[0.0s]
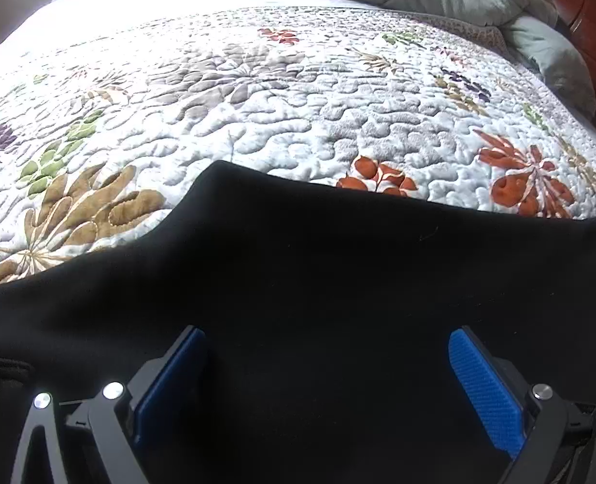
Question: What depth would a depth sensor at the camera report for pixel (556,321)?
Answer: From the lens, pixel (556,321) is about 14.2 cm away.

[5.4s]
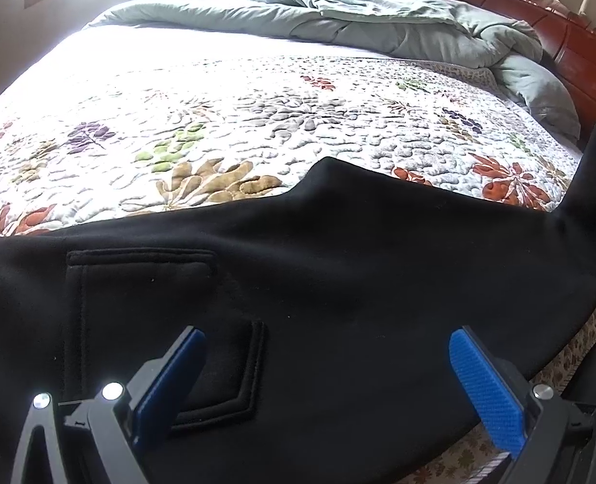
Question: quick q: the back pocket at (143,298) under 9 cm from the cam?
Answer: Nope

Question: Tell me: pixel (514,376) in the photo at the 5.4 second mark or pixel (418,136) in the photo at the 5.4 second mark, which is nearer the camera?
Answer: In the comparison between pixel (514,376) in the photo at the 5.4 second mark and pixel (418,136) in the photo at the 5.4 second mark, the closer to the camera is pixel (514,376) in the photo at the 5.4 second mark.

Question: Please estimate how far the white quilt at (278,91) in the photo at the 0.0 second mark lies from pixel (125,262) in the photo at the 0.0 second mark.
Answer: Going straight from the white quilt at (278,91) in the photo at the 0.0 second mark to pixel (125,262) in the photo at the 0.0 second mark covers 19.3 cm.

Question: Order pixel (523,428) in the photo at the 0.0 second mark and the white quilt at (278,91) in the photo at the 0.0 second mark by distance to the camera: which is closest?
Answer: Measured from the camera, the closer of pixel (523,428) in the photo at the 0.0 second mark and the white quilt at (278,91) in the photo at the 0.0 second mark is pixel (523,428) in the photo at the 0.0 second mark.

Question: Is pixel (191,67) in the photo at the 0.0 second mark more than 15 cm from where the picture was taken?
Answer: Yep

